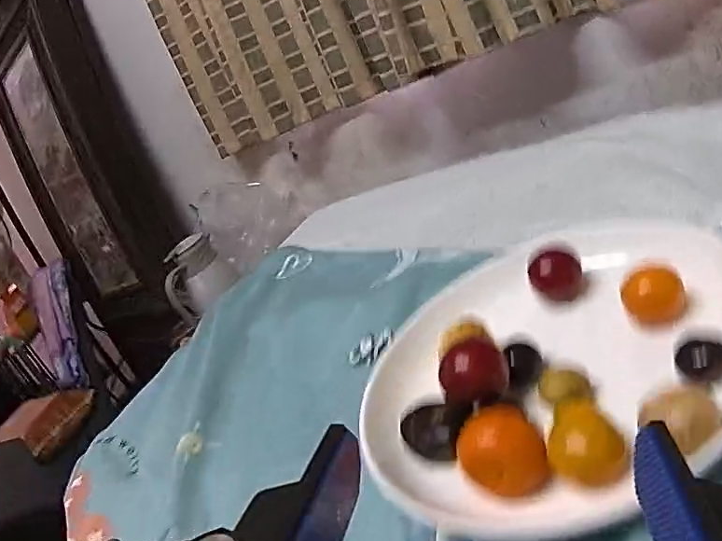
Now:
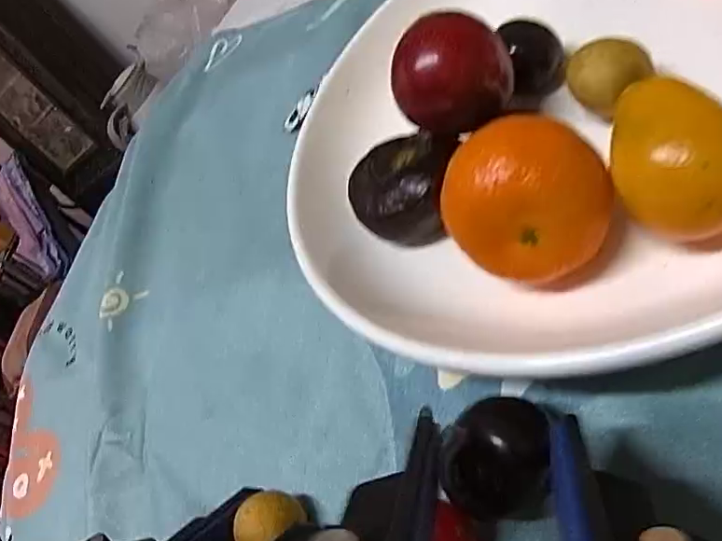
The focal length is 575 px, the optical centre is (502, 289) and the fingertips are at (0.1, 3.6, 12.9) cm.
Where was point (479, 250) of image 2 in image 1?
[472, 475]
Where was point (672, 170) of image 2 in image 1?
[574, 456]
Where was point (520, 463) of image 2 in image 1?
out of view
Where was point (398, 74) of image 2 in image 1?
[444, 371]
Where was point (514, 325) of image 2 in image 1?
[483, 517]
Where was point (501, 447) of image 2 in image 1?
out of view
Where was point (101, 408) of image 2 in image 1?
[168, 520]
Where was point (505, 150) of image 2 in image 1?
[493, 429]
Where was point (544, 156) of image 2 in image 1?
[513, 437]
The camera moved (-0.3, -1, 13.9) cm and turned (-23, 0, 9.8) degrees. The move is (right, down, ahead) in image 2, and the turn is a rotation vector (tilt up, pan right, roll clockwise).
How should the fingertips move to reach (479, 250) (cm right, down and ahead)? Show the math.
Same point in image 1: (472, 475)
Lens distortion: small
With the camera's turn undone = (472, 475) rotated by (23, 0, -9.8) degrees = (485, 241)
Parallax in y = 241 - 250 = -9 px, too small to triangulate
Depth ≈ 14.7 cm
Right of the camera = (x - centre x) * depth / focal length = (479 - 502) * 14.7 / 575 = -0.6 cm
Down from the camera = (y - centre y) * depth / focal length = (250 - 289) * 14.7 / 575 = -1.0 cm
Offset = (right, down, depth) - fingertips = (-0.6, -1.0, 14.7) - (0.1, 3.6, 12.9) = (-0.7, -4.6, 1.8) cm
Is that point where the fingertips would close? no
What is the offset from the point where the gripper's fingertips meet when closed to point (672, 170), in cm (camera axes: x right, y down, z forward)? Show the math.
Same point in image 1: (574, 456)
Lens distortion: small
With the camera's turn undone = (574, 456) rotated by (23, 0, -9.8) degrees = (579, 207)
Parallax in x = 579 - 672 = -93 px
Pixels from centre = 579 - 502 = 77 px
Depth = (focal length * move right - pixels from centre * move ahead) / parallax = (575 * (-0.3) - 77 * 13.9) / (-93) = (-172.5 - 1070.3) / (-93) = -1242.8 / (-93) = 13.4 cm
Right of the camera ≈ 4.1 cm
Down from the camera ≈ -2.9 cm
Offset = (right, down, depth) - fingertips = (4.1, -2.9, 13.4) - (0.1, 3.6, 12.9) = (4.0, -6.5, 0.5) cm
Is that point where the fingertips would close? no
